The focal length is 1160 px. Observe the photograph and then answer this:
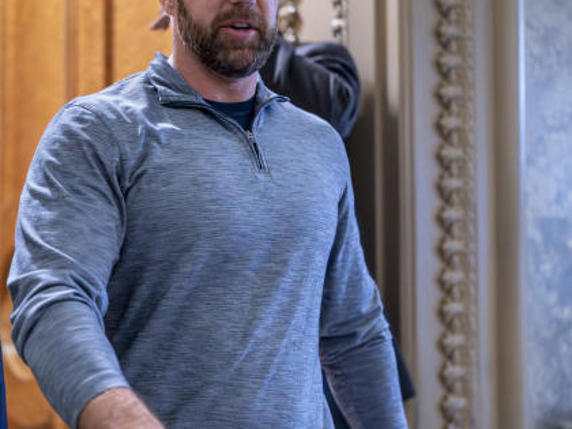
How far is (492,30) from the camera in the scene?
2607 mm

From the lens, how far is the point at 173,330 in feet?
5.00

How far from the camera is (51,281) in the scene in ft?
4.42

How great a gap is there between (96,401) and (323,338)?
2.33ft

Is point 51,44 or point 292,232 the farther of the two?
point 51,44

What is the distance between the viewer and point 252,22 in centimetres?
164

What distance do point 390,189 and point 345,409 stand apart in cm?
66

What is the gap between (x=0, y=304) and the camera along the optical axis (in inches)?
150

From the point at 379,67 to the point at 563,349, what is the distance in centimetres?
85

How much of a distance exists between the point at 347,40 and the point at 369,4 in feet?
0.31

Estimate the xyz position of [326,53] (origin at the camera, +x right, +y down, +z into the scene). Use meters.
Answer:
(0.08, -0.32, 2.36)

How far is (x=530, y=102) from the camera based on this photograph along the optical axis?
9.10ft

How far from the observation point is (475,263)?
2.52m

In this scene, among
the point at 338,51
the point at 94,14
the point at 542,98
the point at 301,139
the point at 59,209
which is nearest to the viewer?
the point at 59,209

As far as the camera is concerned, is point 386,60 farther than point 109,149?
Yes

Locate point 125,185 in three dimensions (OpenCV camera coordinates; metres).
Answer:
(-0.21, -0.04, 1.54)

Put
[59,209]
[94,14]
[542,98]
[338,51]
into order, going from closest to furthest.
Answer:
[59,209], [338,51], [542,98], [94,14]

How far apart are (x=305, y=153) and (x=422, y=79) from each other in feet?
2.56

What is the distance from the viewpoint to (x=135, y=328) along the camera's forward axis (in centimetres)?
155

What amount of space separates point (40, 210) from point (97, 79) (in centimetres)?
190

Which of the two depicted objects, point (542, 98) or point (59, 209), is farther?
point (542, 98)

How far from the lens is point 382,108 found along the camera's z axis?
7.98 feet

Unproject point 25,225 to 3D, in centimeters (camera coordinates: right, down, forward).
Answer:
(-33, 1, 146)
